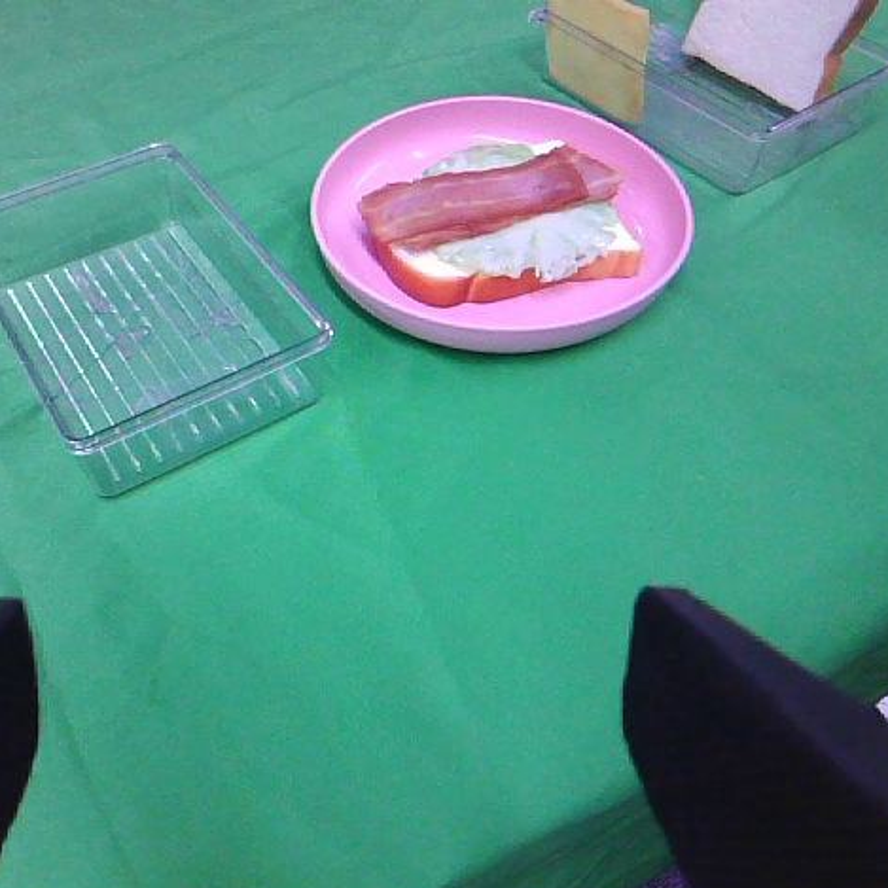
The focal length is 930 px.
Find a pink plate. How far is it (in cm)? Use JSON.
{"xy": [396, 146], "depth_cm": 58.4}
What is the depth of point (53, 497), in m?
0.442
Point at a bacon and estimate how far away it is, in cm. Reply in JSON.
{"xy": [421, 213], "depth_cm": 51.8}
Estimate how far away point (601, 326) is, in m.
0.474
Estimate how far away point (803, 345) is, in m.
0.490
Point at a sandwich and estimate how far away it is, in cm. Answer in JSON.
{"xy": [506, 218], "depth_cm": 51.8}
